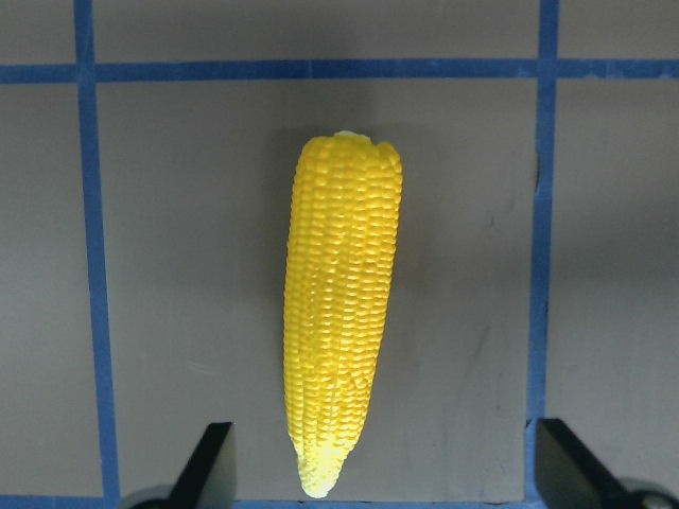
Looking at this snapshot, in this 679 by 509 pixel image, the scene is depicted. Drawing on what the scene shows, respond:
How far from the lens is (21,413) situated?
27.5 cm

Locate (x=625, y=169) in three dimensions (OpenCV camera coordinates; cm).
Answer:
(14.5, -4.4, 25.3)

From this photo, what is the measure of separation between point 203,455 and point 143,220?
16.8 cm

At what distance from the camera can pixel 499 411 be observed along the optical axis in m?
0.269

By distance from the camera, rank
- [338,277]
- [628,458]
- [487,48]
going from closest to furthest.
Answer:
[338,277] → [487,48] → [628,458]

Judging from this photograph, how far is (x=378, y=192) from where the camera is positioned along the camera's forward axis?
216 mm

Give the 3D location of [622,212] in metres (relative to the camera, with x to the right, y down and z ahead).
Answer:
(0.145, -0.021, 0.255)

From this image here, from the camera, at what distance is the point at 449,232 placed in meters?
0.259

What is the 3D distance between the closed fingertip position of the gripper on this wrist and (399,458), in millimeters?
127

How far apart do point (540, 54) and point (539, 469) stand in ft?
0.651

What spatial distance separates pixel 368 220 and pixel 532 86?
4.51 inches

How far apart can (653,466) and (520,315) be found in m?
0.114

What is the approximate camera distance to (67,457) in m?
0.277

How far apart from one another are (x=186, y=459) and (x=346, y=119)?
20.8 centimetres

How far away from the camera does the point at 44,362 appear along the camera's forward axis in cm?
27.1

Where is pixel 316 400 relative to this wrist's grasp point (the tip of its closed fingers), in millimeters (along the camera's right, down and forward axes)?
(-25, 10, 70)

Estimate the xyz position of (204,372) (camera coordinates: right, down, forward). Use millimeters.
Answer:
(-77, 66, 270)

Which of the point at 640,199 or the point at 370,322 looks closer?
the point at 370,322

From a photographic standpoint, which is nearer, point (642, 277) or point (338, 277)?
point (338, 277)

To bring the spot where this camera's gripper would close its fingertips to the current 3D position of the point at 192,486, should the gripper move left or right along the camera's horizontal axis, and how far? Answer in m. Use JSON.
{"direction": "left", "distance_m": 0.046}

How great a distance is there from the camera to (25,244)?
264mm

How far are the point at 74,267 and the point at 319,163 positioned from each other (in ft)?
0.497

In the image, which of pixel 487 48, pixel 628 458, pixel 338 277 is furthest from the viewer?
pixel 628 458

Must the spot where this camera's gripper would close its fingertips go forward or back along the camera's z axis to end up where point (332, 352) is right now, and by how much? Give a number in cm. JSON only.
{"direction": "forward", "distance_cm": 6.5}

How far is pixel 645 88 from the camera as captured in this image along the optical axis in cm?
24.8

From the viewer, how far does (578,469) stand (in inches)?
4.62

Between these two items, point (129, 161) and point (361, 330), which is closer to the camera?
point (361, 330)
